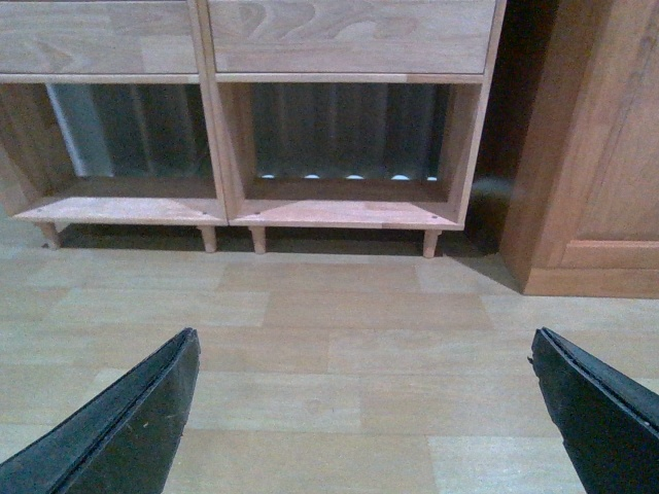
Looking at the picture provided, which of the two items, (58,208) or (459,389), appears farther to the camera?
(58,208)

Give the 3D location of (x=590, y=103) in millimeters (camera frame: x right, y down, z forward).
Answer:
(484, -275, 753)

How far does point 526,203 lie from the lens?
3.101 ft

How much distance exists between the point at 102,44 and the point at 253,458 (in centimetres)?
84.0

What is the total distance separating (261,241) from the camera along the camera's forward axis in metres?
1.093

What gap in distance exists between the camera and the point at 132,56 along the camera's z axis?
83.4 centimetres

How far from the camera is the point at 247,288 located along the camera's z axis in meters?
0.996

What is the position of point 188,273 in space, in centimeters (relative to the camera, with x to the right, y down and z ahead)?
(-36.1, 5.5, 105.2)

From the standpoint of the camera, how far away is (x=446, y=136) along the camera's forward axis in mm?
1052

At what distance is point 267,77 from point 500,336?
725 millimetres

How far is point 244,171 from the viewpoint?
43.45 inches

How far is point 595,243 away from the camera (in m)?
0.906

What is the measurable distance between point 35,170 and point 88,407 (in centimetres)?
129.2

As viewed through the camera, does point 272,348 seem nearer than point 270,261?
Yes

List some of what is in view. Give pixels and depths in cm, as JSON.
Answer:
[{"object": "pale wood floor", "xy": [350, 341], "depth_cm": 84.5}, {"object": "darker orange-brown cabinet", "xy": [587, 166], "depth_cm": 81.3}, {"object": "shelf", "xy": [340, 211], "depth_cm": 109.9}]

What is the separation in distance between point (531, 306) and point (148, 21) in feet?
3.323

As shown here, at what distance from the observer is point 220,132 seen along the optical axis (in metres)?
0.923
